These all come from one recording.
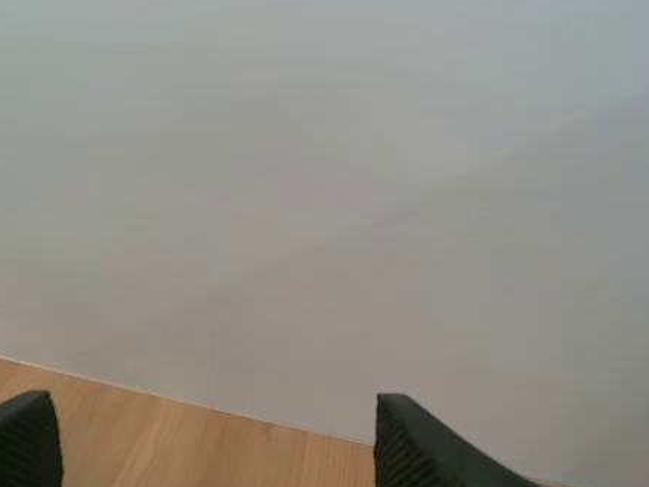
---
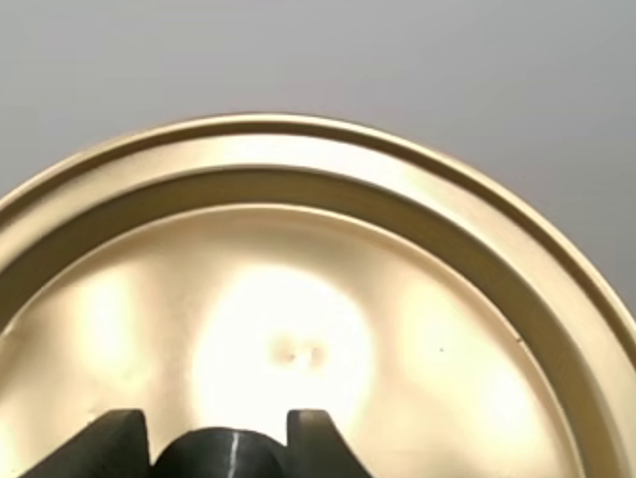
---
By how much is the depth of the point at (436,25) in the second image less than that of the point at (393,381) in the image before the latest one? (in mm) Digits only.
86
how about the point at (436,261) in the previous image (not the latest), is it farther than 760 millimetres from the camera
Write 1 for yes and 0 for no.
0
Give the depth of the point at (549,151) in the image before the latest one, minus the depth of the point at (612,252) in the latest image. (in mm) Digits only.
-111
